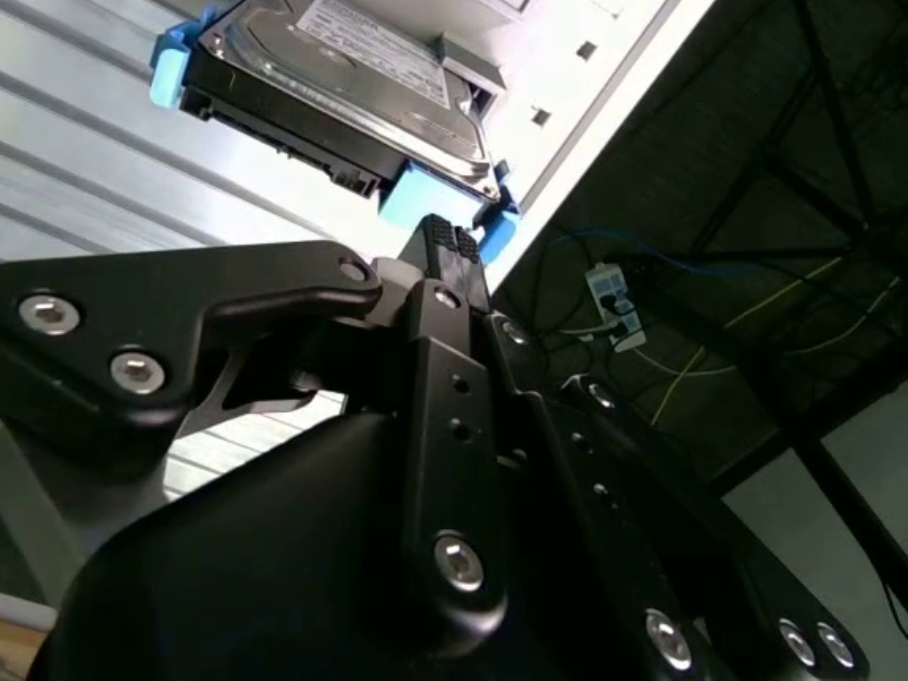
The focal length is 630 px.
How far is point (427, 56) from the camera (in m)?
0.284
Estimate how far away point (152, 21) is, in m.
0.310
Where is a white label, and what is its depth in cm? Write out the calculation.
Pixel: (330, 21)
Edge pixels: (309, 9), (444, 84)
Size in the image = sqrt((444 - 309)**2 + (84 - 9)**2) = 154 px
Real size ~ 6.0 cm
Distance = focal length * real size / size in the image = 630 * 6.0 / 154 = 24.5 cm
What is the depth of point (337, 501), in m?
0.074
